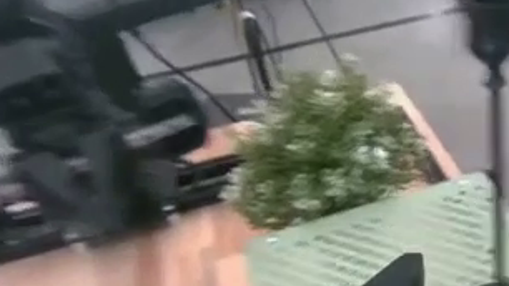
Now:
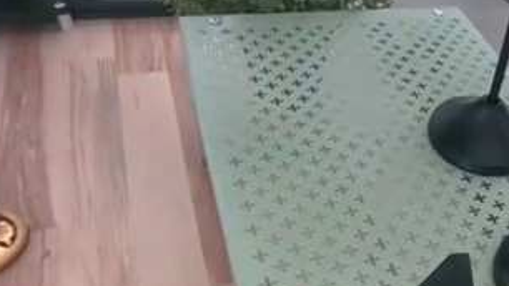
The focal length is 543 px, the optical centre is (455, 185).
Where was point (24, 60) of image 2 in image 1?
[147, 262]
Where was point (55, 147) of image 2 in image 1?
out of view
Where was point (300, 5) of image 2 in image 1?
[342, 204]
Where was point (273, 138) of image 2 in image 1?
out of view
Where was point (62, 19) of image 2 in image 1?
[171, 218]
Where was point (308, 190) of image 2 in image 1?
out of view
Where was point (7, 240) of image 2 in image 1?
out of view
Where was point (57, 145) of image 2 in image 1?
out of view
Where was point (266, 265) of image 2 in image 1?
out of view
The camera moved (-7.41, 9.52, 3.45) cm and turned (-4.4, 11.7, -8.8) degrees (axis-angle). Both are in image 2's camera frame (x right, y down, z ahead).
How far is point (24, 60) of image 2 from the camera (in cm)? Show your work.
Match in image 1: (147, 262)
Lens distortion: too large to triangulate
Depth by eye ≈ 50.2 cm
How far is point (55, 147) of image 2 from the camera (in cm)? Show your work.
Match in image 1: out of view, so can't triangulate
Depth by eye ≈ 43.8 cm
